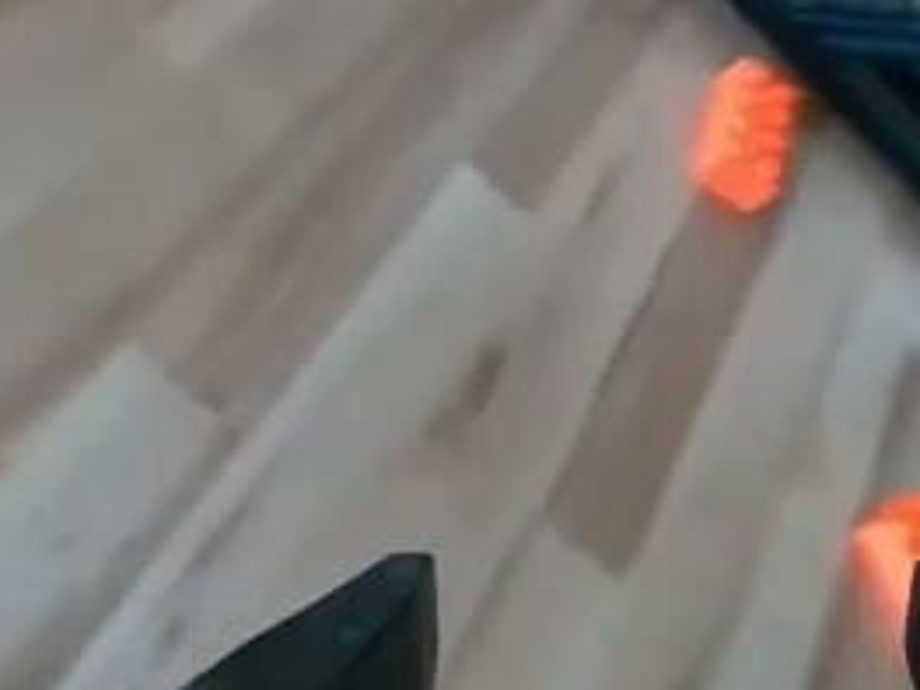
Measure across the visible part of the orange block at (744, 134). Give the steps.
Physical span ≈ 4.2 cm
Endpoints: (698, 123), (789, 146)
Apparent span = √((789 − 698)² + (146 − 123)²) = 94 px
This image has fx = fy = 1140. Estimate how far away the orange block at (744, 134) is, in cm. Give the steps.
Depth = focal length × physical span ÷ apparent span = 1140 × 4.2 ÷ 94 = 50.9 cm
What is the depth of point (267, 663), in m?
0.080
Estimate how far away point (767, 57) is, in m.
0.554
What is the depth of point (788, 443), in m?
0.469
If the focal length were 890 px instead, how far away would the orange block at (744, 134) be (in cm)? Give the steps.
Depth = focal length × physical span ÷ apparent span = 890 × 4.2 ÷ 94 = 39.8 cm
